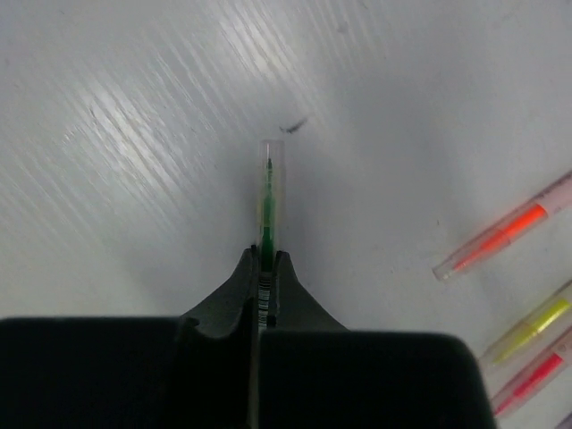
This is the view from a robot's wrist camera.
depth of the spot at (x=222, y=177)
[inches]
The camera is 5.6 in from the spot at (x=222, y=177).

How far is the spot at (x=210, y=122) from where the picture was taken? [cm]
Roughly 13.6 cm from the viewpoint.

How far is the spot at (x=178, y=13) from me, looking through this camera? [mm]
I'd say 124 mm.

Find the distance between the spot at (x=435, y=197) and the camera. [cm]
Estimated at 15.3 cm.

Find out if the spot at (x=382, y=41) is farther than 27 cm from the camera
no

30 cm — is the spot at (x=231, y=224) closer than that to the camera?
yes

